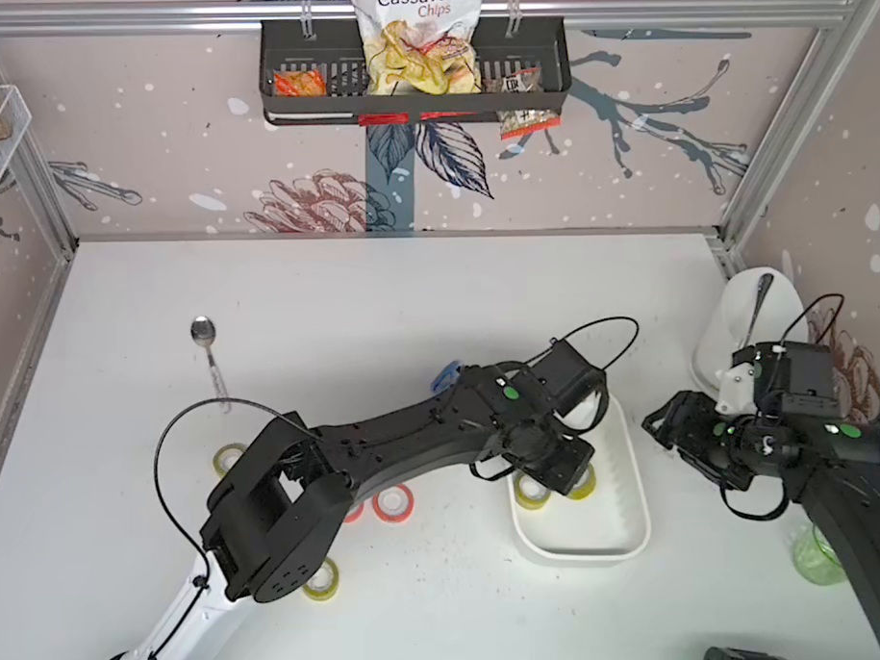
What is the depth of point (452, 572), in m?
0.86
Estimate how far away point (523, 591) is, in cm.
84.8
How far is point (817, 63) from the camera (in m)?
1.00
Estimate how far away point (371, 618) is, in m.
0.83
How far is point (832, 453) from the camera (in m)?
0.56
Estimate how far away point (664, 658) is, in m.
0.81
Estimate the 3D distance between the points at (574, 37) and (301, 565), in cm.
83.4
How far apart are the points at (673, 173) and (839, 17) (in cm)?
33.2
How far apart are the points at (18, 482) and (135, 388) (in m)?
0.20
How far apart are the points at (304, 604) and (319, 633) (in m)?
0.04
